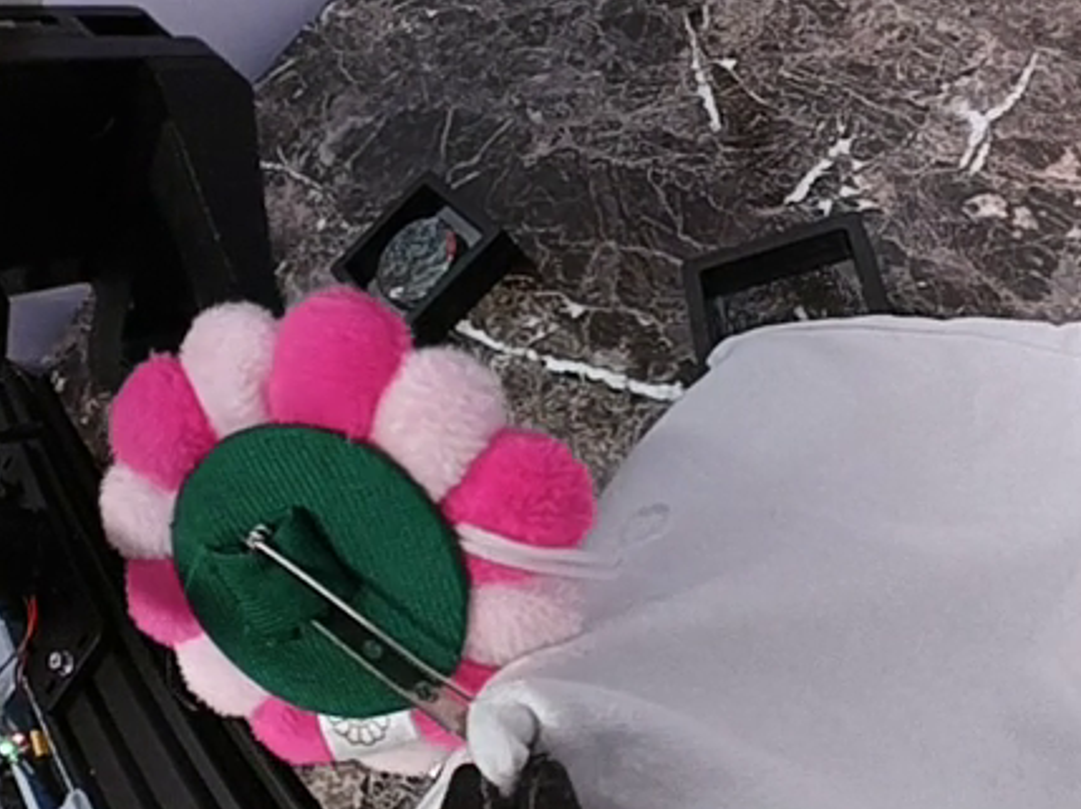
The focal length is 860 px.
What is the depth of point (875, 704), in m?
0.182
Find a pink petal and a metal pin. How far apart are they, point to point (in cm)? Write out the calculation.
Pink petal: at (343, 344), depth ≈ 9.9 cm
Metal pin: at (384, 659), depth ≈ 10.3 cm
Offset across the image ≈ 3.9 cm
Depth offset = 10.3 - 9.9 = 0.4 cm
Straight-line distance = √(offset across the image² + depth offset²) = √(3.9² + 0.4²) = 3.9 cm
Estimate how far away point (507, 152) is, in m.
0.416
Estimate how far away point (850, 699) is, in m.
0.182
